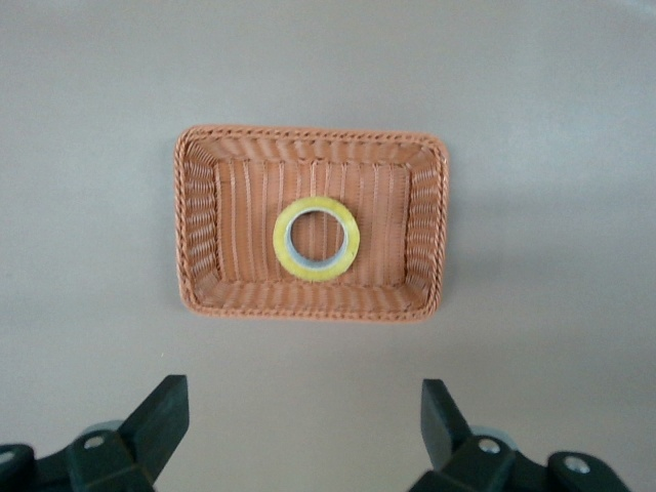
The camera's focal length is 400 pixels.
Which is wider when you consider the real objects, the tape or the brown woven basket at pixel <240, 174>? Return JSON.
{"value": "brown woven basket"}
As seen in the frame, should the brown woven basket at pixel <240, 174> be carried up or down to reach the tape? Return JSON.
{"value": "down"}
